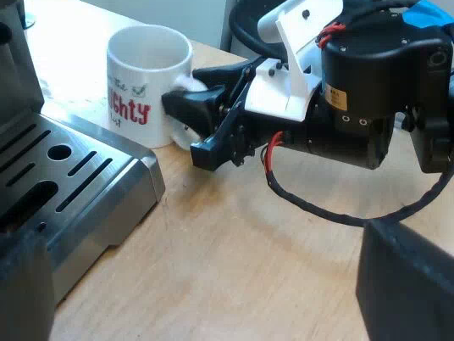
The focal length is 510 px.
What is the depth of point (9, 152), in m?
0.416
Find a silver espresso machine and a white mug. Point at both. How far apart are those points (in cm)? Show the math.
Silver espresso machine: pixel (25, 190), depth: about 38.6 cm
White mug: pixel (150, 57), depth: about 51.9 cm
Difference across the image: about 14.9 cm
Depth difference = 51.9 - 38.6 = 13.3 cm
Straight-line distance = sqrt(difference across the image^2 + depth difference^2) = sqrt(14.9^2 + 13.3^2) = 20.0 cm
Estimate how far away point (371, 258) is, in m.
0.111
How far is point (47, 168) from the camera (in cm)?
40.4
